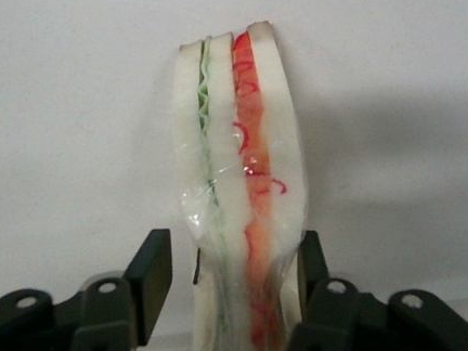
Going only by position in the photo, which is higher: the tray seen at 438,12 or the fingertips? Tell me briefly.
In the photo, the tray seen at 438,12 appears higher than the fingertips.
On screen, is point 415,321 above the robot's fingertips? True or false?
False.
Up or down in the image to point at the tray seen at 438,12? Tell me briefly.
The gripper should go up.
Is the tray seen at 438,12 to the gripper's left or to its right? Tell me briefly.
Right, as far as I can tell.
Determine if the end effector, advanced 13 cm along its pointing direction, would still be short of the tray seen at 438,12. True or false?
False
